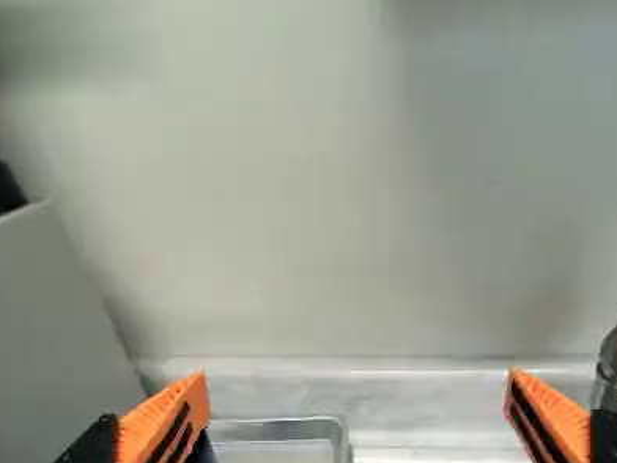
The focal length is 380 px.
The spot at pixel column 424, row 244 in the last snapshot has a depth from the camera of 15 inches.
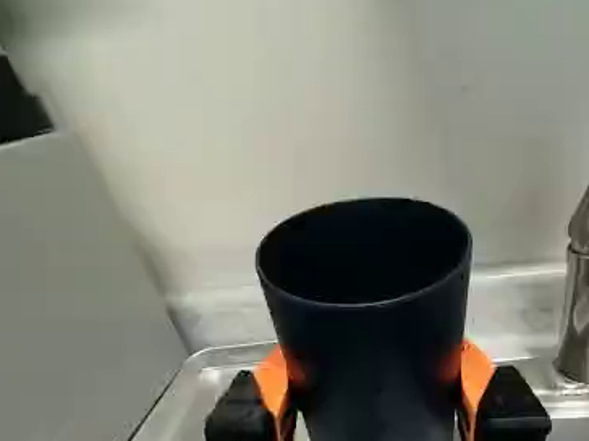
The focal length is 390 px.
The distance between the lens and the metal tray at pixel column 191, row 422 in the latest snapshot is 18 inches.
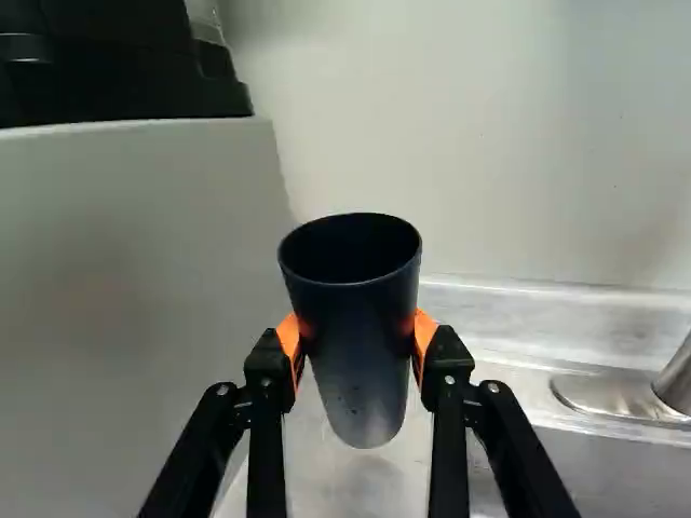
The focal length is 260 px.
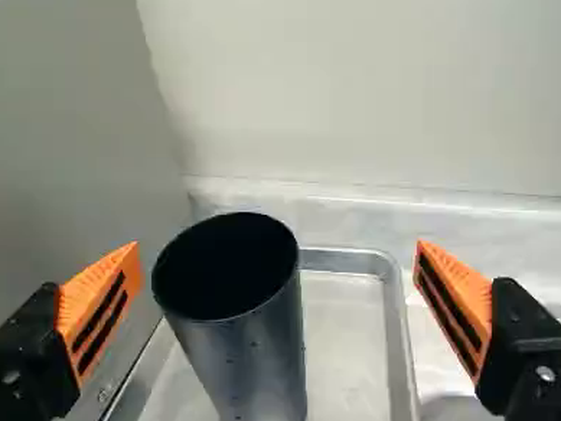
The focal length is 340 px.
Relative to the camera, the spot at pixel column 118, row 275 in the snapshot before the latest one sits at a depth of 7 inches.
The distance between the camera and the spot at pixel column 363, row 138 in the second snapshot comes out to 17 inches.
